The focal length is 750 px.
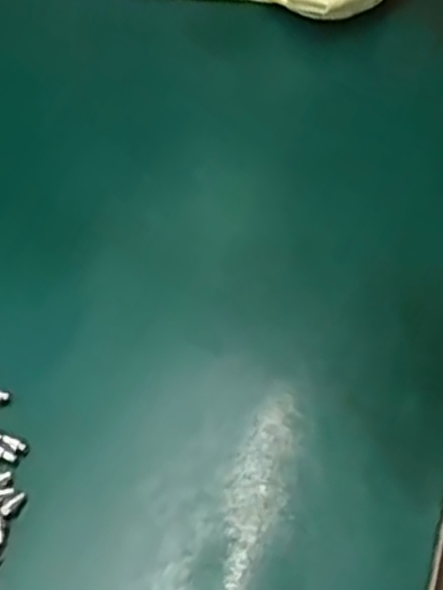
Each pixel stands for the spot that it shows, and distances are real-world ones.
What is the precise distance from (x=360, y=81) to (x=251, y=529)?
12.11 inches

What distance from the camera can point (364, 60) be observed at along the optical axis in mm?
457

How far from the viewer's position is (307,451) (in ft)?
0.91

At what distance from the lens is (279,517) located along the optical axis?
0.854 feet

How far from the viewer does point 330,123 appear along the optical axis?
1.618 ft

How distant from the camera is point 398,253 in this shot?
560mm

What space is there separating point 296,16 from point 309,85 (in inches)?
1.84

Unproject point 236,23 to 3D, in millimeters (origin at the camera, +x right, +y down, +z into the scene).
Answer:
(9, -160, 446)

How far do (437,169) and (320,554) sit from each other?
33.2 cm

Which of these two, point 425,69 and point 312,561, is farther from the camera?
point 425,69

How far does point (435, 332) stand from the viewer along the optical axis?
0.58 metres

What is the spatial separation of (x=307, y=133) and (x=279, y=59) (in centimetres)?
6.1

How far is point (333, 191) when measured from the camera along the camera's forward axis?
1.761 feet

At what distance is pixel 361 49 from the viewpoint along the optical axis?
0.45 meters

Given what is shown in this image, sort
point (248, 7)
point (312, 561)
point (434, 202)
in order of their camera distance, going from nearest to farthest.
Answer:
point (312, 561) → point (248, 7) → point (434, 202)

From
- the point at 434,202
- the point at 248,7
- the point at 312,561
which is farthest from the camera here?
the point at 434,202

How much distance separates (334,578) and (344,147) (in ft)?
1.07

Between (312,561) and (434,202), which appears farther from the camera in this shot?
(434,202)

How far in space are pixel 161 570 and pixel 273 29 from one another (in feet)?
1.04

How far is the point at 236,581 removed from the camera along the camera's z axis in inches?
9.70

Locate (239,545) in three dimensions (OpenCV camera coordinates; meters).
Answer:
(0.006, 0.085, 0.254)

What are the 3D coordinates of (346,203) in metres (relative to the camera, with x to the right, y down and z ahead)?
(0.090, -0.066, 0.541)
